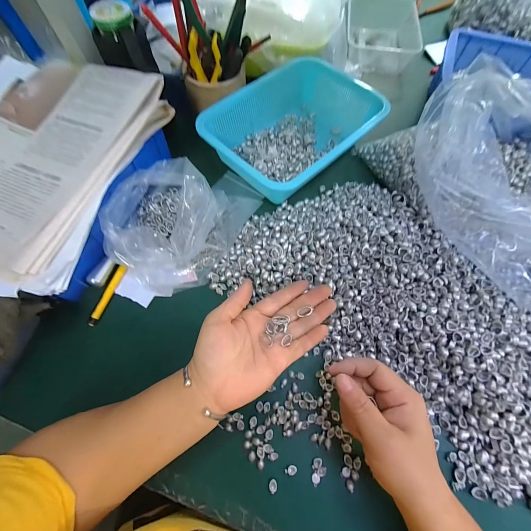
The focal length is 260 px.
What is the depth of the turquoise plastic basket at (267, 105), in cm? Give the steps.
Edges: (229, 168), (347, 74)
True span ≈ 24.7 cm
Span in the image = sqrt((347 - 229)^2 + (168 - 74)^2) = 151 px
Depth = focal length * true span / span in the image = 260 * 24.7 / 151 = 42.5 cm
